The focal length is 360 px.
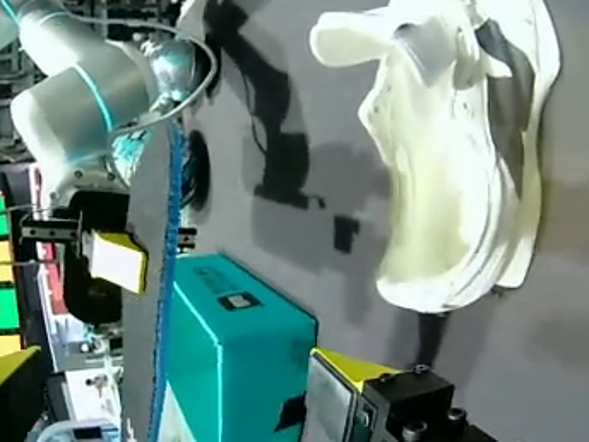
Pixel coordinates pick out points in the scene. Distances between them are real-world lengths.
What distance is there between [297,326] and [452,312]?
0.23 m

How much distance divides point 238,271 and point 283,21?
43.1 centimetres

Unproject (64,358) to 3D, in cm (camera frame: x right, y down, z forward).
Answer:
(-409.4, 261.7, 534.4)

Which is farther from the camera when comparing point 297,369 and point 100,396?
point 100,396

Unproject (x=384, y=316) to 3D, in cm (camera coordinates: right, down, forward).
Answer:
(10.0, 9.8, 37.1)

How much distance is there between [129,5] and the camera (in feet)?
6.65

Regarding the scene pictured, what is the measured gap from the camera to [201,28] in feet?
2.44

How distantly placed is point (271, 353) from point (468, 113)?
381 millimetres

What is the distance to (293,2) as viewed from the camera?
1.424 ft

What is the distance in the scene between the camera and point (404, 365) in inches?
13.59

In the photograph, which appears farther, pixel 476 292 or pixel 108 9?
pixel 108 9

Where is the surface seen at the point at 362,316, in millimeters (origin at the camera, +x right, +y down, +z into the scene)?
(81, 106, 403)

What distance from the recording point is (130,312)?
188 mm

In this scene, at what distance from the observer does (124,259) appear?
6.58 inches

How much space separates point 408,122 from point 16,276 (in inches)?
269.20

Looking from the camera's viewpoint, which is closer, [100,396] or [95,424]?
[95,424]

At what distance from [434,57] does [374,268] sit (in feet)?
0.89

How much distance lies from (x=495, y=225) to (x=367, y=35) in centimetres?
12.0

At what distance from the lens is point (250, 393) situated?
0.44 m

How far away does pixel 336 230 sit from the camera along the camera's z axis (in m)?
0.43

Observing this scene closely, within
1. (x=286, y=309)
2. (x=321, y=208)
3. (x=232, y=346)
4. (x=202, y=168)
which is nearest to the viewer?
(x=232, y=346)

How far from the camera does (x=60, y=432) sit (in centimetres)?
446.1

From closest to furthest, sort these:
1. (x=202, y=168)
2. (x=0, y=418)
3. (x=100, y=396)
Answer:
(x=0, y=418) → (x=202, y=168) → (x=100, y=396)
